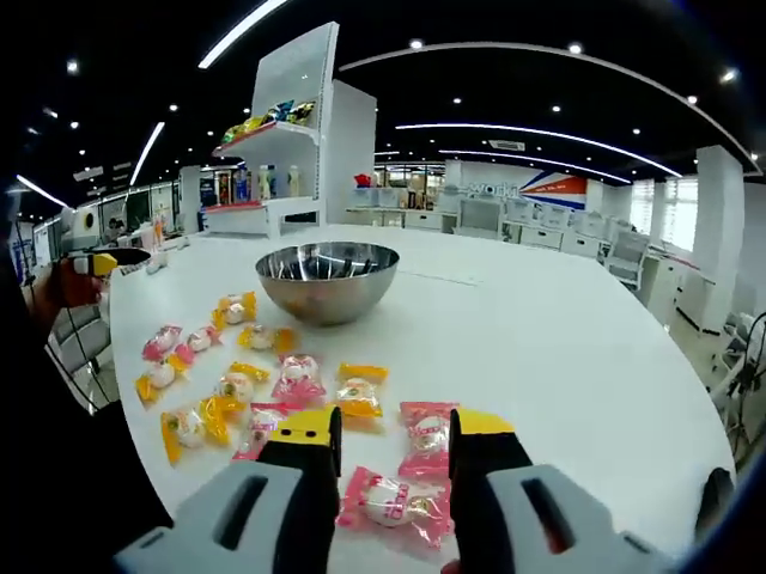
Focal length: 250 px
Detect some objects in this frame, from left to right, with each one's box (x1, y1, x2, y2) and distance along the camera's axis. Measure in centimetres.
colorful snack bag: [175, 325, 221, 365]; 25.3 cm
colorful snack bag: [212, 292, 256, 331]; 32.3 cm
white display shelf: [213, 122, 318, 163]; 100.8 cm
colorful snack bag: [218, 362, 270, 404]; 19.2 cm
colorful snack bag: [233, 403, 302, 460]; 16.1 cm
colorful snack bag: [237, 325, 297, 354]; 26.7 cm
silver metal bowl: [256, 242, 400, 325]; 25.3 cm
bottle: [259, 165, 270, 201]; 98.2 cm
colorful snack bag: [272, 354, 327, 404]; 21.1 cm
bottle: [288, 165, 300, 197]; 113.6 cm
colorful snack bag: [336, 362, 388, 417]; 20.0 cm
colorful snack bag: [399, 402, 458, 478]; 17.4 cm
white office chair: [455, 197, 504, 240]; 219.6 cm
white office chair: [506, 197, 534, 224]; 203.7 cm
white cabinet: [519, 227, 563, 250]; 206.1 cm

